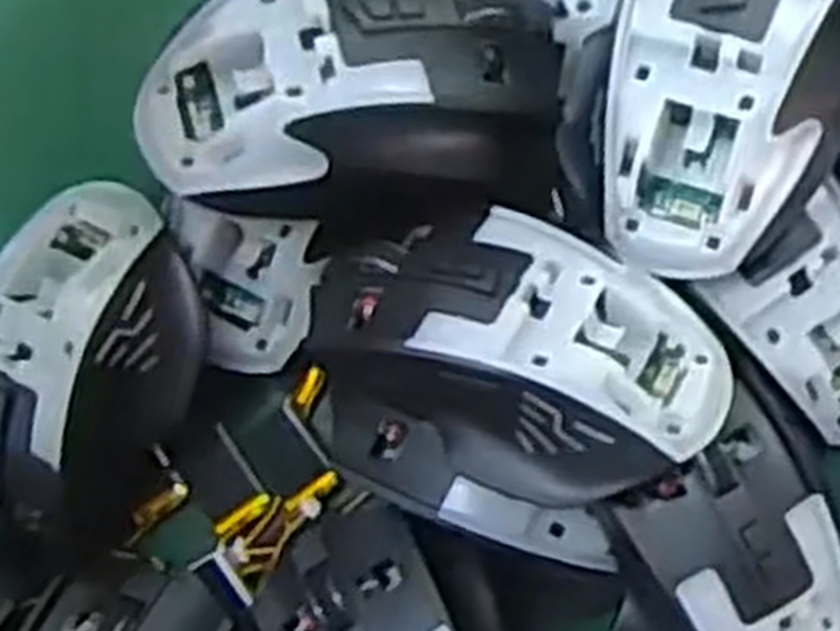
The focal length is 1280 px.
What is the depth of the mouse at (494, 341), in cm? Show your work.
Endpoints: (335, 257), (701, 453)
Real size ≈ 11.3 cm
Size in pixels = √((701 − 335)² + (453 − 257)²) = 415 px
Depth = focal length × real size / size in pixels = 1280 × 11.3 / 415 = 34.9 cm
